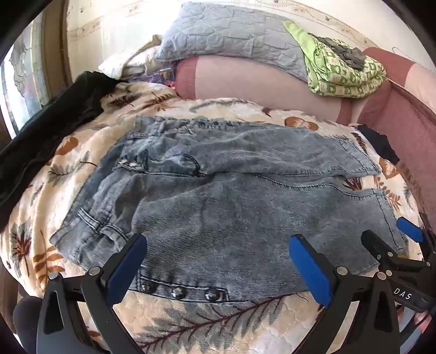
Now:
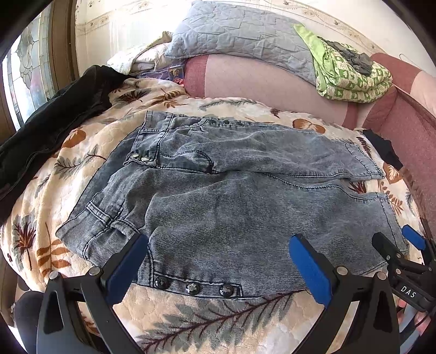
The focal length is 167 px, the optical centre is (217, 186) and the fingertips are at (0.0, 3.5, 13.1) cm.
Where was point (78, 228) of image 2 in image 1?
[70, 235]
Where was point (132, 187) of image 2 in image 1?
[120, 193]
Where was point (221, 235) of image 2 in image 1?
[208, 239]
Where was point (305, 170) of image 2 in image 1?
[296, 169]
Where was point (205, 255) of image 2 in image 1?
[191, 259]
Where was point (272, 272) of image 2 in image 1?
[259, 275]
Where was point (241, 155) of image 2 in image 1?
[229, 156]
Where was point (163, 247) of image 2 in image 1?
[149, 252]
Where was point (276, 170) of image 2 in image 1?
[265, 170]
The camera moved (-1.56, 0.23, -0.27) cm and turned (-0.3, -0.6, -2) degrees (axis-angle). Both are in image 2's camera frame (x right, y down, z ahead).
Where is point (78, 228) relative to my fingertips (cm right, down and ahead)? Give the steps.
Match in image 1: (70, 235)
Lens distortion: too large to triangulate
Depth ≈ 16.0 cm
Right of the camera ≈ -18.5 cm
Down from the camera ≈ 5.6 cm
Offset = (right, down, depth) - fingertips = (-18.5, 5.6, 16.0) - (0.0, 3.5, 13.1) = (-18.5, 2.1, 2.9) cm
If I closed now, would that point be between the fingertips? no
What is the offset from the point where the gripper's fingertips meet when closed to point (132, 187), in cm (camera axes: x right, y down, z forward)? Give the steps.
Match in image 1: (120, 193)
Lens distortion: too large to triangulate
Depth ≈ 20.2 cm
Right of the camera ≈ -11.3 cm
Down from the camera ≈ 0.1 cm
Offset = (right, down, depth) - fingertips = (-11.3, 0.1, 20.2) - (0.0, 3.5, 13.1) = (-11.3, -3.4, 7.1) cm
If I closed now, would that point be between the fingertips? no
